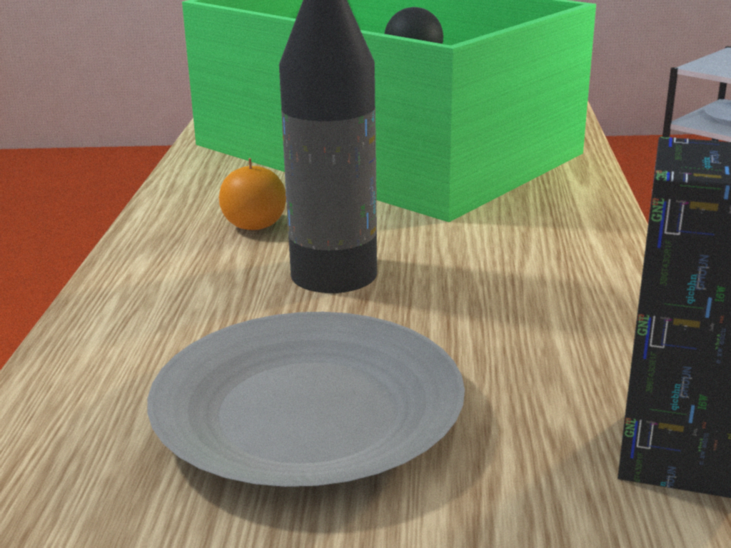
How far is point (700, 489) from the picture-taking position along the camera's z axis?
1.890 feet

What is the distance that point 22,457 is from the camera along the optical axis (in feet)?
2.036

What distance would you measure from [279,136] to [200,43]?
149 millimetres

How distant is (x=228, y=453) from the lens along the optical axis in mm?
606

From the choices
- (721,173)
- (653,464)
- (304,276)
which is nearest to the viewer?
(721,173)

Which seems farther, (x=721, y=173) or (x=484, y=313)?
(x=484, y=313)

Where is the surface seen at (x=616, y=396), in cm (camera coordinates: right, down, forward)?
(17.4, 8.5, 67.2)

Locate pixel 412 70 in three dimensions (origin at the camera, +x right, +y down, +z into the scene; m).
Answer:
(0.045, -0.192, 0.914)

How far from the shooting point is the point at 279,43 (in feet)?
3.348

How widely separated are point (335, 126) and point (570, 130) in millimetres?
418

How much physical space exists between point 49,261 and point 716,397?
2.643m

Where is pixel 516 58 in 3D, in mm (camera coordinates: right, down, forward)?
(149, -213, 960)

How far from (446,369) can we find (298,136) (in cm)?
22.6

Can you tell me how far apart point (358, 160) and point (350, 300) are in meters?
0.117

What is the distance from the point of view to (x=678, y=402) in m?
0.556

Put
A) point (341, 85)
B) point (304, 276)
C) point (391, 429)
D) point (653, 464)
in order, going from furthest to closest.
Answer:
point (304, 276) → point (341, 85) → point (391, 429) → point (653, 464)

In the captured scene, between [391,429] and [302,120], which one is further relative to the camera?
[302,120]

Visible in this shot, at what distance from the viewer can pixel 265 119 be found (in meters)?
1.077

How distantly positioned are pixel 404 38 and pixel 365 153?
187 mm

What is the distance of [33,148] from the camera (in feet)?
12.748

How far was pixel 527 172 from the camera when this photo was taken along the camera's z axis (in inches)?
40.95

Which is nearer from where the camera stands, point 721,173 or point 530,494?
point 721,173

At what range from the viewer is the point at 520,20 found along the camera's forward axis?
1.108m
